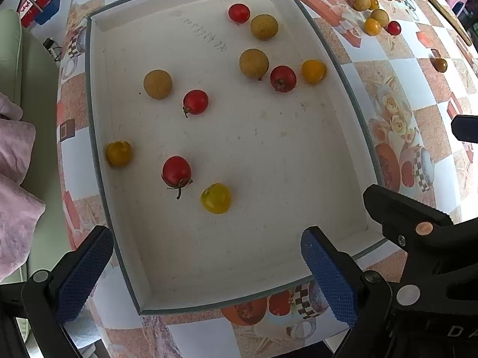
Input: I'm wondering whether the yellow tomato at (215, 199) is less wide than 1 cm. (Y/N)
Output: N
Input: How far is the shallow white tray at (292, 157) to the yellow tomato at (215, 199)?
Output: 7.3 cm
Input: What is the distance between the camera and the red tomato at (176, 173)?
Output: 16.7 cm
